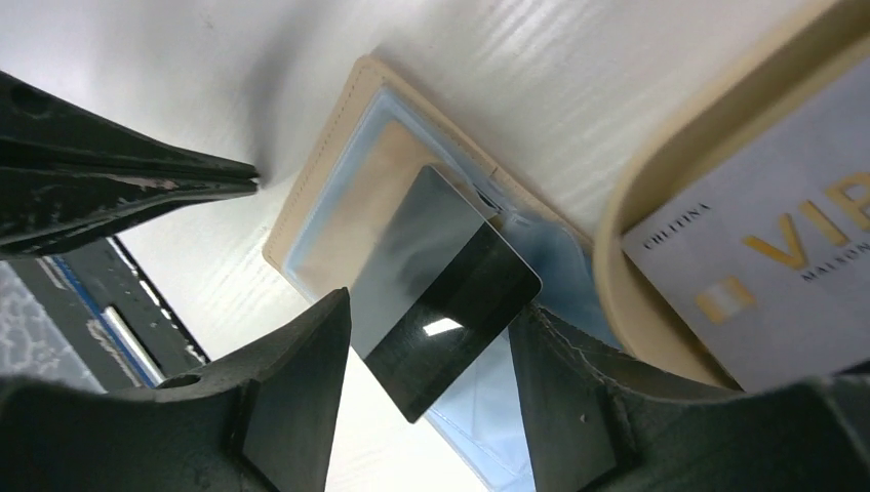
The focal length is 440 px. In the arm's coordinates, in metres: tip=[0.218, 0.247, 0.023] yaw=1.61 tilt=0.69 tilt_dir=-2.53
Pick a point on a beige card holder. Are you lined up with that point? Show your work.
Beige card holder: at (400, 154)
Spot straight below the gripper: (433, 292)
Error right in the image ≈ -0.016 m
Error up in the image ≈ 0.045 m
Image right, in the arm's axes = (cos(yaw), sin(yaw)) = (cos(1.61), sin(1.61)) = (-0.039, 0.999)
Image up, in the arm's axes = (-sin(yaw), cos(yaw)) = (-0.999, -0.039)
Move = error right · image right + error up · image up = -0.016 · (-0.039, 0.999) + 0.045 · (-0.999, -0.039) = (-0.044, -0.018) m
Goal = tip + move = (0.218, 0.247) + (-0.044, -0.018) = (0.174, 0.229) m
Length of the move = √((-0.044)² + (-0.018)²) = 0.048 m
Lined up (within 0.02 m)? 0.048 ≥ 0.02, so no
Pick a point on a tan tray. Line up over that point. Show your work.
Tan tray: at (820, 43)
Spot straight below the gripper: (433, 292)
Error right in the image ≈ 0.091 m
Error up in the image ≈ 0.074 m
Image right, in the arm's axes = (cos(yaw), sin(yaw)) = (cos(1.61), sin(1.61)) = (-0.039, 0.999)
Image up, in the arm's axes = (-sin(yaw), cos(yaw)) = (-0.999, -0.039)
Move = error right · image right + error up · image up = 0.091 · (-0.039, 0.999) + 0.074 · (-0.999, -0.039) = (-0.077, 0.088) m
Goal = tip + move = (0.218, 0.247) + (-0.077, 0.088) = (0.141, 0.335) m
Length of the move = √((-0.077)² + 0.088²) = 0.117 m
Lined up before moving (within 0.02 m)? 0.117 ≥ 0.02, so no
